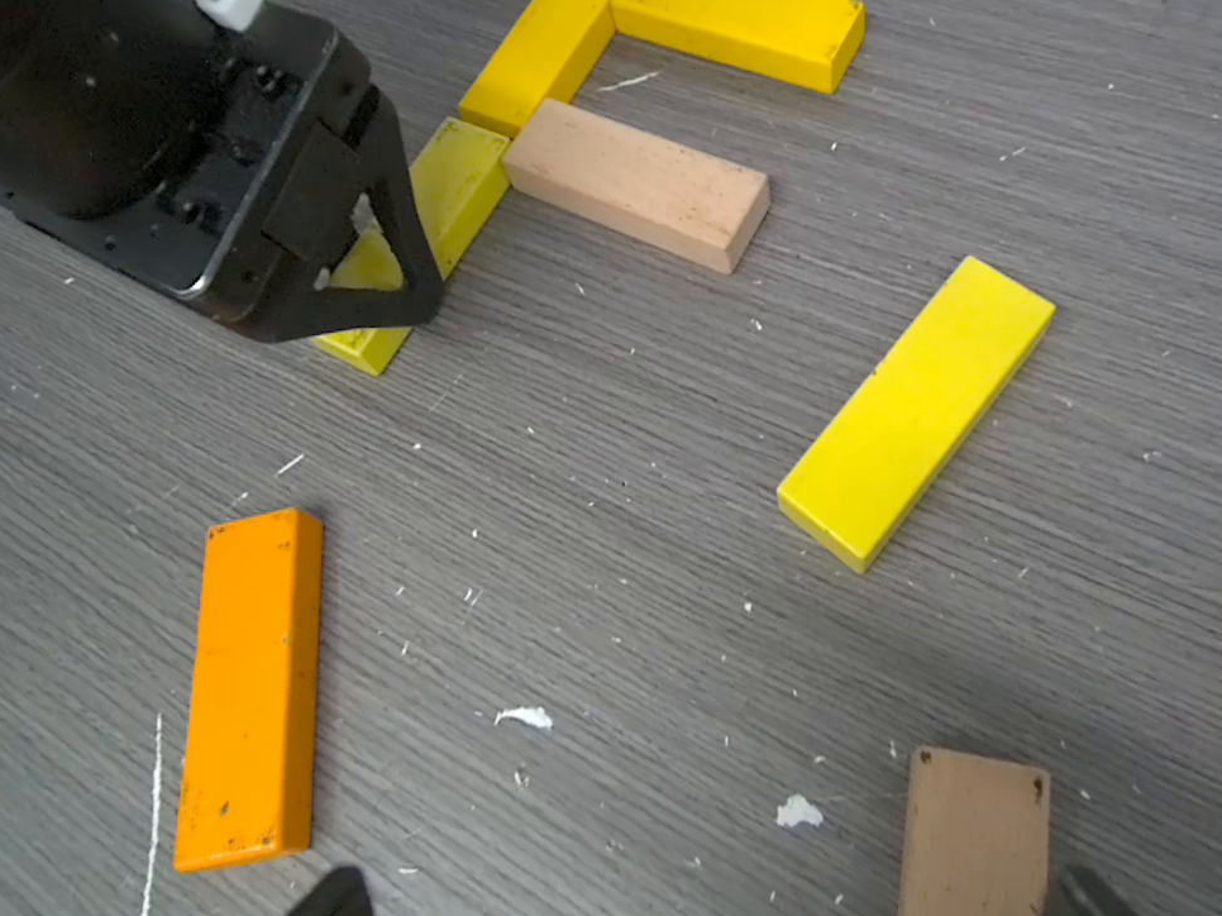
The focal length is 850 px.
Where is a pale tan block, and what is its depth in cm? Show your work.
Location: (686, 201)
Opposite edges: (616, 231), (654, 136)
Size in the image = √((654 - 616)² + (231 - 136)²) = 102 px
True size ≈ 3.3 cm
Depth = focal length · true size / size in the image = 850 · 3.3 / 102 = 27.5 cm
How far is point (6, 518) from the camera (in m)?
0.285
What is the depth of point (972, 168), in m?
0.279
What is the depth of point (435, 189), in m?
0.288
